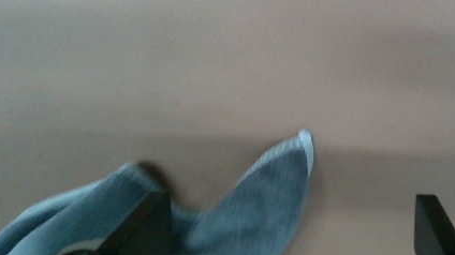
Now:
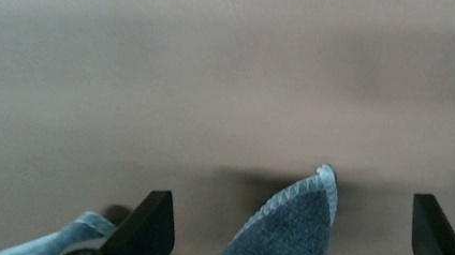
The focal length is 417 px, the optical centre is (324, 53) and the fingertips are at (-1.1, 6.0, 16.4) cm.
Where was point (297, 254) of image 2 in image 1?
[283, 195]
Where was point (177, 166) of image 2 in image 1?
[191, 131]
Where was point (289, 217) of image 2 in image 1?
[277, 168]
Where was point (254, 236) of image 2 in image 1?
[250, 182]
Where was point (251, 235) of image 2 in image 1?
[248, 181]
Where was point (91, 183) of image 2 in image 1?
[127, 143]
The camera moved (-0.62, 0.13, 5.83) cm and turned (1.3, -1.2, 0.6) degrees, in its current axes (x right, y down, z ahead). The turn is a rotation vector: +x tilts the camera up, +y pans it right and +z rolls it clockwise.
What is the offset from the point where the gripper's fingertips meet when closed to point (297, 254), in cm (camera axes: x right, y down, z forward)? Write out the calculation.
Match in image 1: (283, 195)
Lens distortion: small
With the camera's turn undone = (283, 195) rotated by (-1.3, 1.2, -0.6) degrees = (293, 206)
Disparity in y = 206 - 254 = -48 px
Pixels from centre = 206 - 53 = 153 px
Depth = (focal length * move down - pixels from centre * move ahead) / disparity = (417 * 0.13 - 153 * 5.83) / (-48) = (54.21 - 891.99) / (-48) = -837.78 / (-48) = 17.5 cm
Right of the camera = (x - centre x) * depth / focal length = (297 - 324) * 17.5 / 417 = -1.1 cm
Down from the camera = (y - centre y) * depth / focal length = (254 - 53) * 17.5 / 417 = 8.4 cm
From the fingertips = (right, down, depth) - fingertips = (-1.1, 8.4, 17.5) - (-1.1, 6.0, 16.4) = (0.0, 2.4, 1.1) cm
Between the fingers? no
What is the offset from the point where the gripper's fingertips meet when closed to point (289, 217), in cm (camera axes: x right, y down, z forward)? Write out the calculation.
Match in image 1: (277, 168)
Lens distortion: small
With the camera's turn undone = (277, 168) rotated by (-1.3, 1.2, -0.6) degrees = (287, 178)
Disparity in y = 178 - 217 = -39 px
Pixels from centre = 178 - 53 = 125 px
Depth = (focal length * move down - pixels from centre * move ahead) / disparity = (417 * 0.13 - 125 * 5.83) / (-39) = (54.21 - 728.75) / (-39) = -674.54 / (-39) = 17.3 cm
Right of the camera = (x - centre x) * depth / focal length = (289 - 324) * 17.3 / 417 = -1.5 cm
Down from the camera = (y - centre y) * depth / focal length = (217 - 53) * 17.3 / 417 = 6.8 cm
From the fingertips = (right, down, depth) - fingertips = (-1.5, 6.8, 17.3) - (-1.1, 6.0, 16.4) = (-0.4, 0.8, 0.9) cm
Between the fingers? maybe
